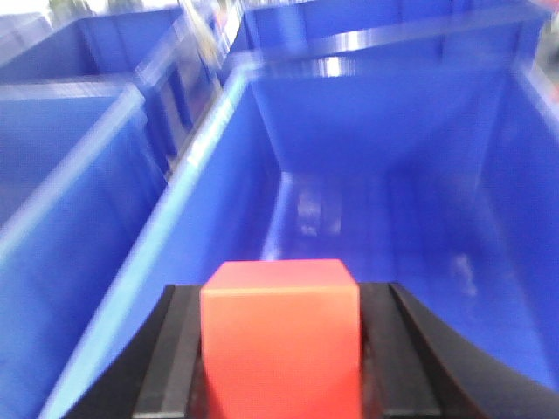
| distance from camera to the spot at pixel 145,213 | 56 centimetres |
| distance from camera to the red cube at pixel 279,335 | 9 centimetres |
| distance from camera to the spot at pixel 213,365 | 9 centimetres |
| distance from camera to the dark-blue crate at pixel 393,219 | 55 centimetres |
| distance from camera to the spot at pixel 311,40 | 88 centimetres |
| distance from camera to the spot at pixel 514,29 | 56 centimetres |
